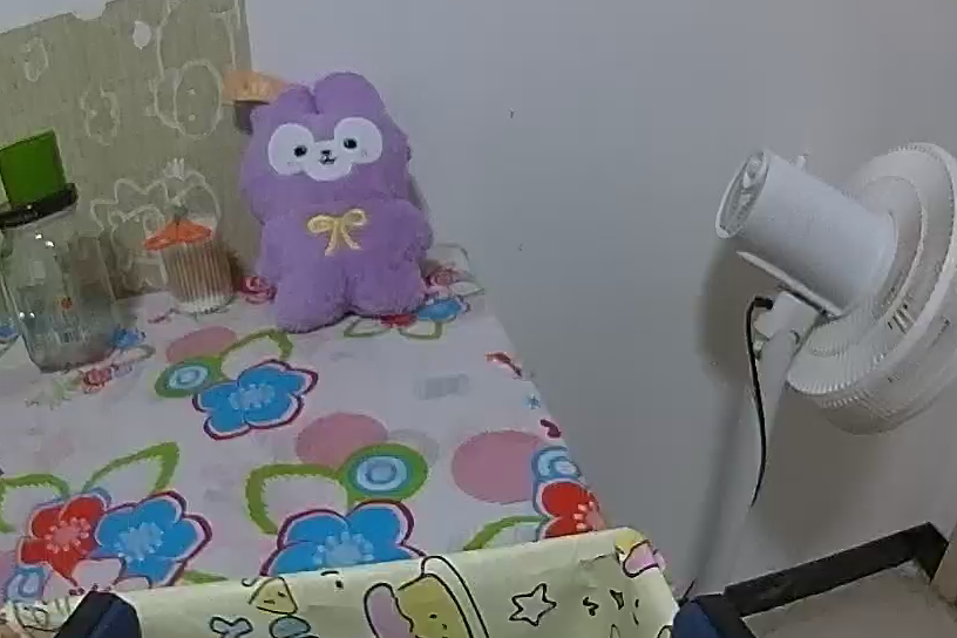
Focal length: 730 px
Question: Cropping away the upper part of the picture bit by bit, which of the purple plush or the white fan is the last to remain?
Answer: the white fan

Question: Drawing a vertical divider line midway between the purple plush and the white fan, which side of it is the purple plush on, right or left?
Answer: left

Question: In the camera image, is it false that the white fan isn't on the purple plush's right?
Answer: yes

